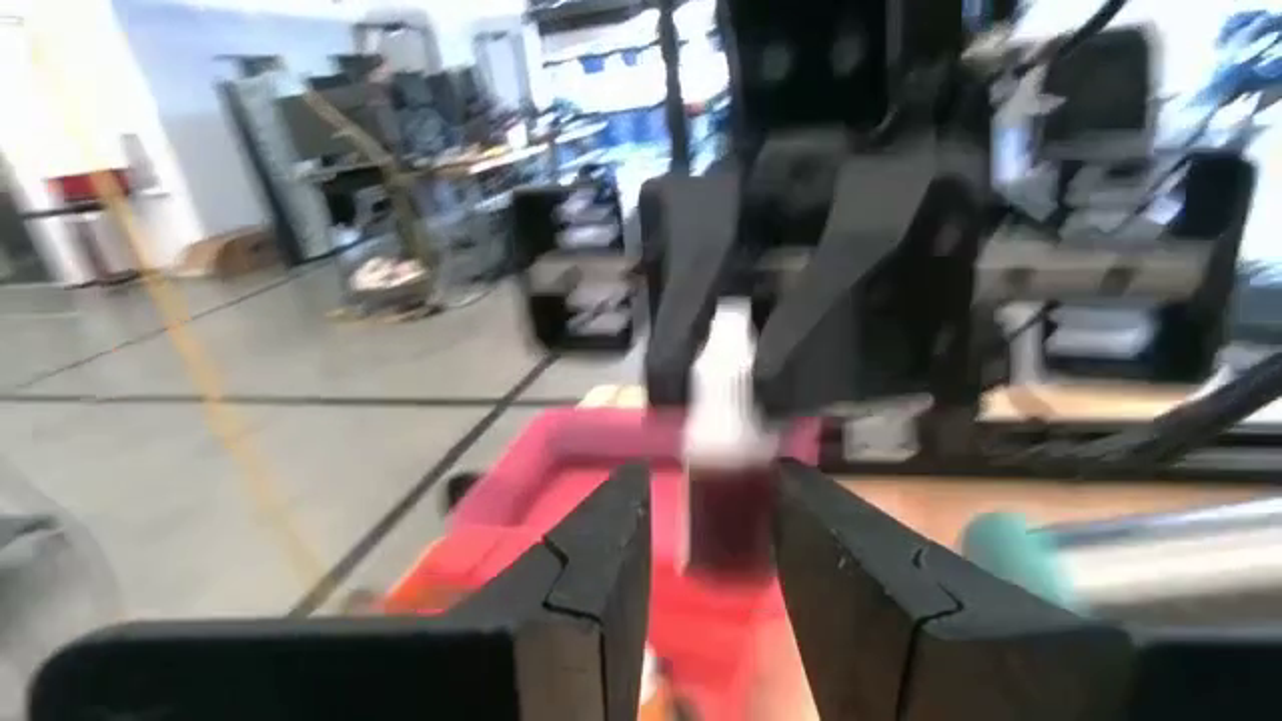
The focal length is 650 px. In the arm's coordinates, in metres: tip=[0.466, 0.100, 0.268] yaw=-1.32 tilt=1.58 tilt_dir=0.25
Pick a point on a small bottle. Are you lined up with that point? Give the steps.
Small bottle: at (724, 465)
Spot straight below the gripper: (706, 480)
Error right in the image ≈ 0.003 m
Error up in the image ≈ -0.001 m
Image right, in the arm's axes = (cos(yaw), sin(yaw)) = (cos(-1.32), sin(-1.32)) = (0.248, -0.969)
Image up, in the arm's axes = (-sin(yaw), cos(yaw)) = (0.969, 0.248)
Move = error right × image right + error up × image up = 0.003 × (0.248, -0.969) + (-0.001) × (0.969, 0.248) = (0.000, -0.003) m
Target = tip + move = (0.466, 0.100) + (0.000, -0.003) = (0.466, 0.097) m
Distance to move = √(0.000² + (-0.003)²) = 0.003 m
Lined up (within 0.02 m)? 0.003 < 0.02, so yes
